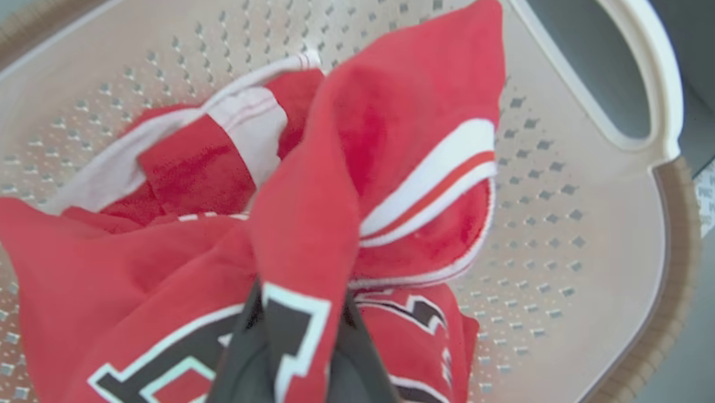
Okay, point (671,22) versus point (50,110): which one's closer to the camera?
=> Point (50,110)
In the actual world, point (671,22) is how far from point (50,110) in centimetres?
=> ~37.7 cm
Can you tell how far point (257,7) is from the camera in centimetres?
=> ~22.5 cm
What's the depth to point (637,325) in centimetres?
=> ~17.7 cm
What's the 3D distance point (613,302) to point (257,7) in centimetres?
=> ~21.1 cm
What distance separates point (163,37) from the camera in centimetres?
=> ~19.9 cm
